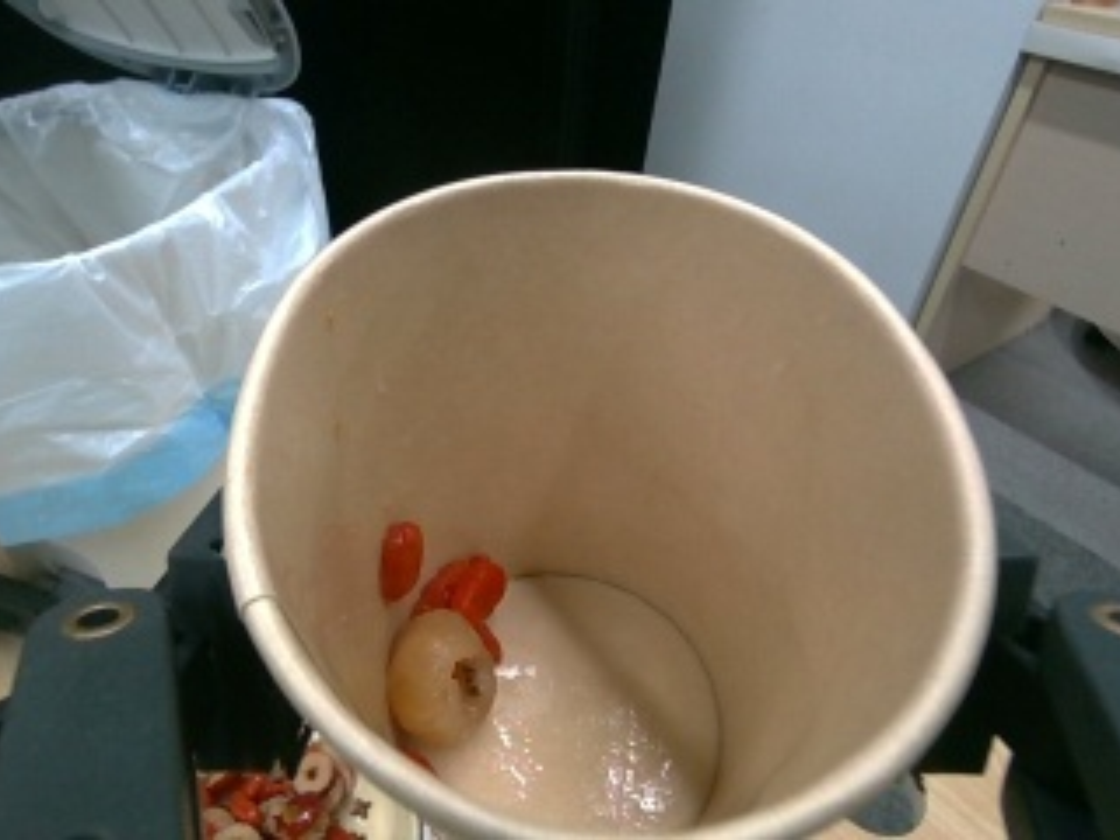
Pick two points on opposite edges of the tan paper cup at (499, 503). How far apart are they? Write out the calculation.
True size: about 7.1 cm
Opposite edges: (225, 500), (988, 509)
Size in pixels = sqrt((988 - 225)^2 + (509 - 500)^2) = 763 px
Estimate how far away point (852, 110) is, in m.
1.401
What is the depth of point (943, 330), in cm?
148.8
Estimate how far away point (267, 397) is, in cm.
7.6
